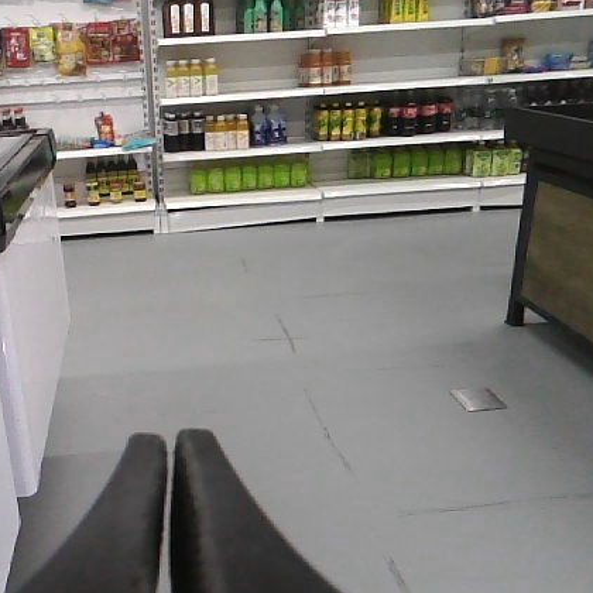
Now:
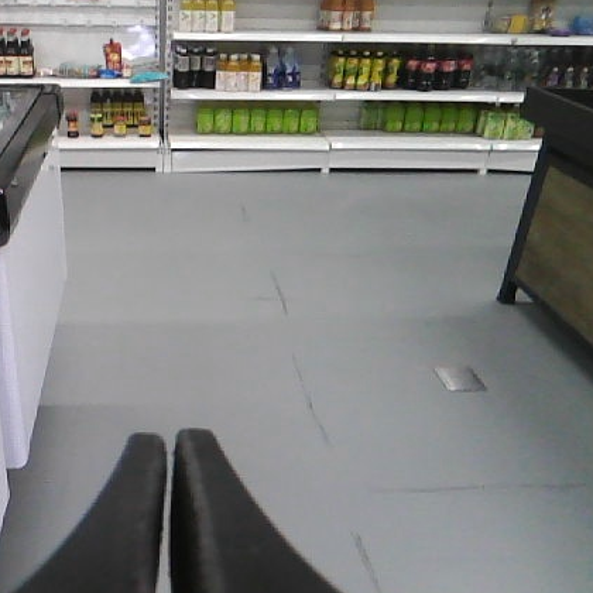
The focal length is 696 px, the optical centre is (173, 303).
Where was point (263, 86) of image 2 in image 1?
[251, 144]
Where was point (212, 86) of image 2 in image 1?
[202, 148]
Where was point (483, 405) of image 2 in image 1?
[505, 420]
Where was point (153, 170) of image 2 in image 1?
[151, 232]
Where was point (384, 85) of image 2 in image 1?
[369, 133]
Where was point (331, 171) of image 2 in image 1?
[325, 220]
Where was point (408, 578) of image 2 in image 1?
out of view
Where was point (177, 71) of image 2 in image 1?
[167, 136]
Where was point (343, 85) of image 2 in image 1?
[329, 137]
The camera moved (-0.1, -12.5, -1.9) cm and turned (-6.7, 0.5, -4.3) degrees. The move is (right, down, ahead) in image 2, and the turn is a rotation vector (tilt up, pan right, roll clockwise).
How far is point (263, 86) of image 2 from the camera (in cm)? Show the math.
Match in image 1: (251, 144)
Lens distortion: small
Corrected for the turn = (251, 144) rotated by (6.7, -0.5, 4.3) degrees = (263, 62)
Parallax in y = 62 - 86 = -24 px
Pixels from centre = 62 - 303 = -241 px
Depth = (focal length * move down - pixels from centre * move ahead) / parallax = (696 * (-12.5) - (-241) * (-1.9)) / (-24) = (-8700 - 457.9) / (-24) = -9157.9 / (-24) = 381.6 cm
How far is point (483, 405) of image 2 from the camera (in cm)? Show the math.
Match in image 1: (505, 420)
Lens distortion: small
Corrected for the turn = (505, 420) rotated by (6.7, -0.5, 4.3) degrees = (486, 361)
Parallax in y = 361 - 405 = -44 px
Pixels from centre = 361 - 303 = 58 px
Depth = (focal length * move down - pixels from centre * move ahead) / parallax = (696 * (-12.5) - 58 * (-1.9)) / (-44) = (-8700 - (-110.2)) / (-44) = -8589.8 / (-44) = 195.2 cm
